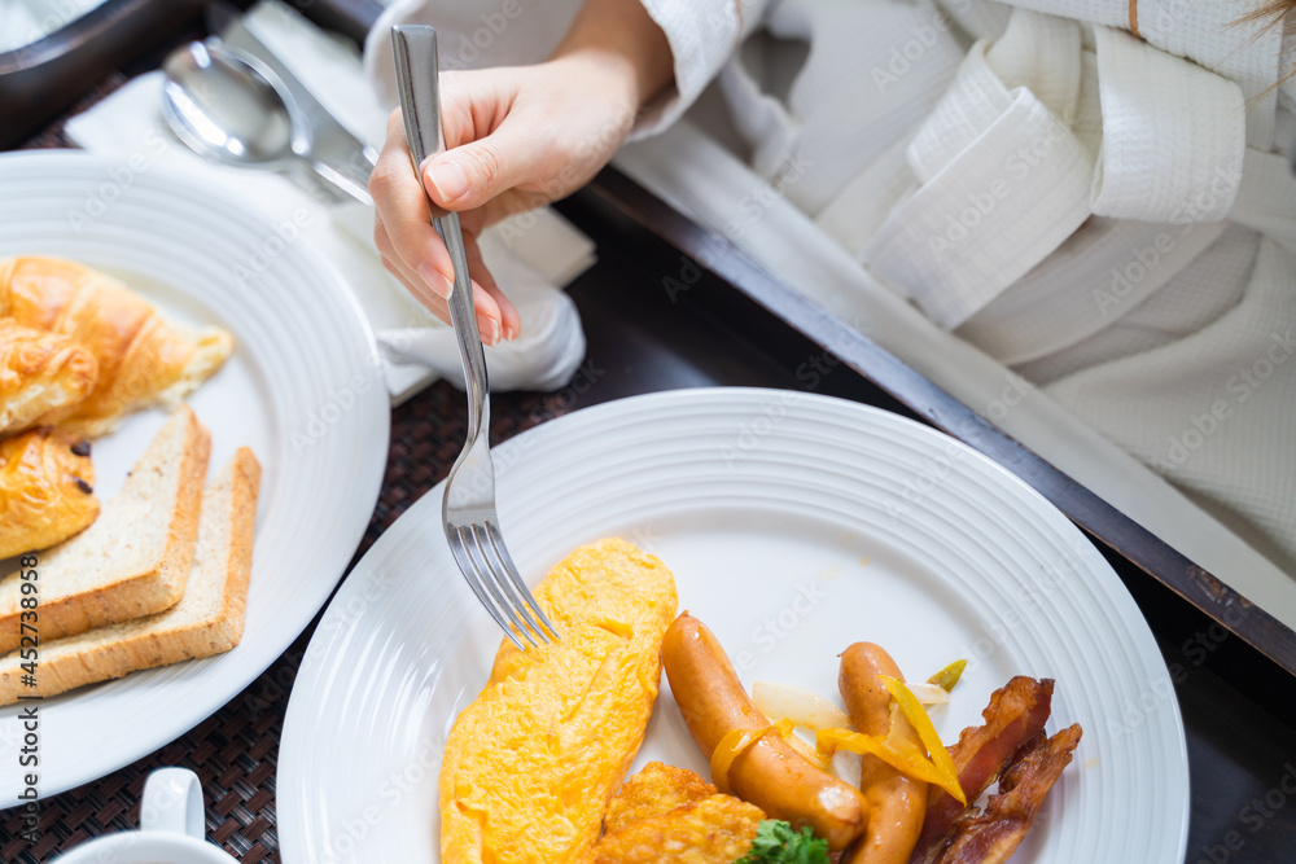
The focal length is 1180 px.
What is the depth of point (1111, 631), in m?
0.341
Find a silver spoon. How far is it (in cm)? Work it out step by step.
Position in the image: (240, 117)
Edges: (166, 60), (349, 198)
Size in pixels = sqrt((349 - 166)**2 + (198 - 60)**2) = 229 px
Actual size ~ 9.2 cm
Depth = focal length * actual size / size in pixels = 1180 * 9.2 / 229 = 47.4 cm
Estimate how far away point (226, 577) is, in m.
0.359
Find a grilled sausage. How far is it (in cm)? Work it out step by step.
Position in the image: (765, 755)
Edges: (666, 631), (848, 843)
Size in pixels = sqrt((848 - 666)**2 + (843 - 631)**2) = 279 px
Actual size ~ 7.7 cm
Depth = focal length * actual size / size in pixels = 1180 * 7.7 / 279 = 32.6 cm
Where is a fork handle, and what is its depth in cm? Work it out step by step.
Position in the image: (446, 223)
Edges: (407, 25), (481, 429)
Size in pixels = sqrt((481 - 407)**2 + (429 - 25)**2) = 411 px
Actual size ~ 11.9 cm
Depth = focal length * actual size / size in pixels = 1180 * 11.9 / 411 = 34.2 cm
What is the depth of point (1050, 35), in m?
0.404
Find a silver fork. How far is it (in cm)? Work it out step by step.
Position in the image: (474, 460)
Edges: (407, 25), (521, 647)
Size in pixels = sqrt((521 - 407)**2 + (647 - 25)**2) = 632 px
Actual size ~ 18.9 cm
Depth = focal length * actual size / size in pixels = 1180 * 18.9 / 632 = 35.3 cm
